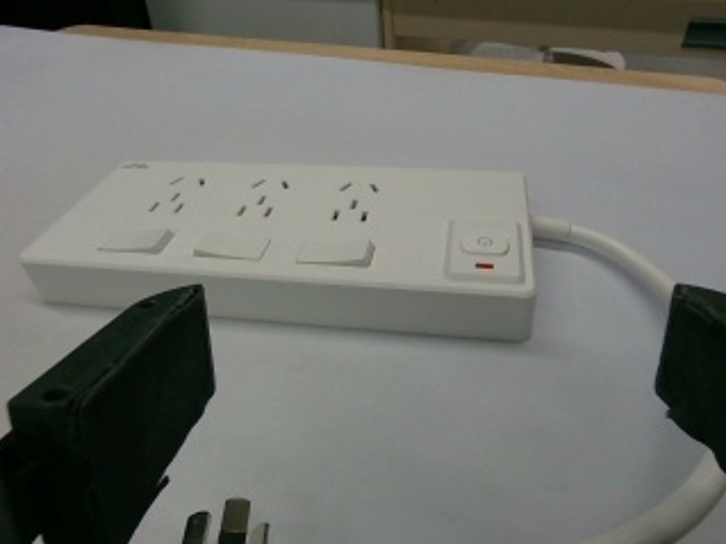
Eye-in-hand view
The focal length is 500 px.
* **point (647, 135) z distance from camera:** 0.297 m
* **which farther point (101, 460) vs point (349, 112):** point (349, 112)
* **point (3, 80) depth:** 0.474 m
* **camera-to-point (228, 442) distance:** 0.167 m
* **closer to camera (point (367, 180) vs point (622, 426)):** point (622, 426)
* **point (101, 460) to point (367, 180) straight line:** 0.190 m
